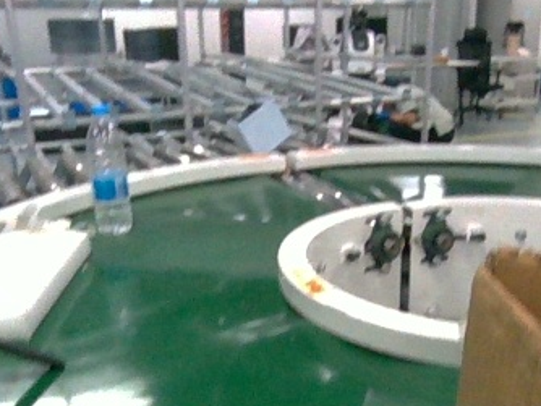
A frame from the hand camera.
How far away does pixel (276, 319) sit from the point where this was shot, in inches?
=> About 31.7 in.
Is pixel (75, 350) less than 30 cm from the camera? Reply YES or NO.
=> NO.
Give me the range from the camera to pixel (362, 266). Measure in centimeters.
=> About 108.8 cm.
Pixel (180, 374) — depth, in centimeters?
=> About 68.4 cm.
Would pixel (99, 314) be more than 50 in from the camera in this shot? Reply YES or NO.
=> NO.
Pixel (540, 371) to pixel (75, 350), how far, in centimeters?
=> About 57.0 cm.
